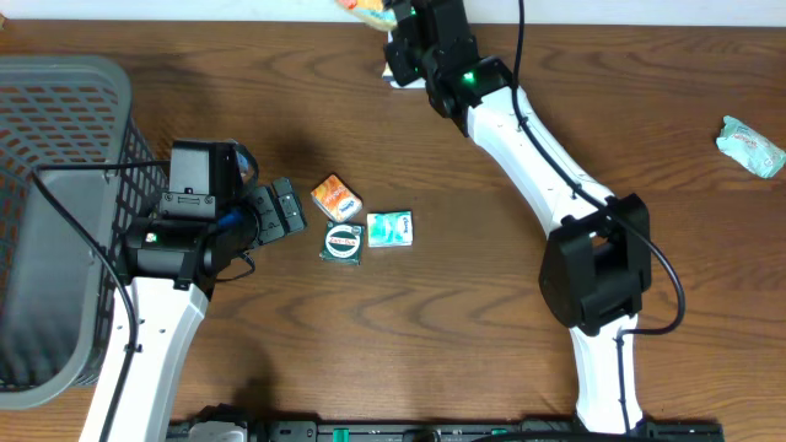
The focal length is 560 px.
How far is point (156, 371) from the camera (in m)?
0.432
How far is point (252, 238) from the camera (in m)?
0.632
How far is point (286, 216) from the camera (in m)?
0.665
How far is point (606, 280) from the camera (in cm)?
54.1
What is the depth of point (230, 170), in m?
0.558
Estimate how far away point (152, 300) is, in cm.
45.4
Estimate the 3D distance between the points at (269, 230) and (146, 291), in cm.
20.6
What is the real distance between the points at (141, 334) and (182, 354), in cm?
4.3
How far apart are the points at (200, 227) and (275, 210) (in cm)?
16.1
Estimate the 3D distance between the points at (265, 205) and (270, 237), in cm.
3.8
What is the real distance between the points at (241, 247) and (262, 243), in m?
0.045
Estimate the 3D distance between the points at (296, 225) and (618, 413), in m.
0.432
